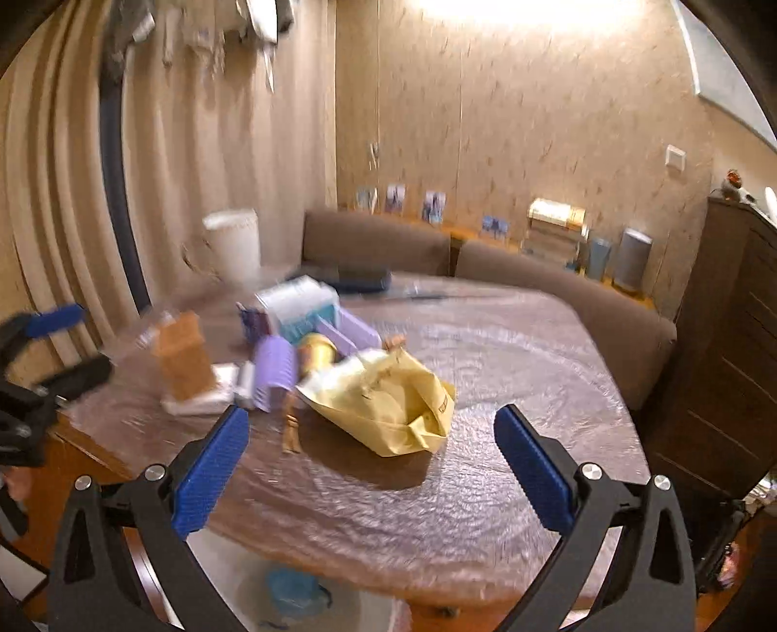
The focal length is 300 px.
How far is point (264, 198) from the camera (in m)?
1.402
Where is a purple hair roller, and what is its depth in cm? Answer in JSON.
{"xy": [273, 359], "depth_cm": 28.4}
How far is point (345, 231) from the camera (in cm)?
150.0
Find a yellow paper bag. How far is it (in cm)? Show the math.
Pixel: (387, 400)
Opposite edges: (354, 438), (411, 356)
Span in the image = √((411 − 354)² + (438 − 356)²) = 100 px
Real span ≈ 7.7 cm
Distance from the camera = focal length × real span ÷ span in the image = 300 × 7.7 ÷ 100 = 23.1 cm
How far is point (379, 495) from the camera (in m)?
0.196
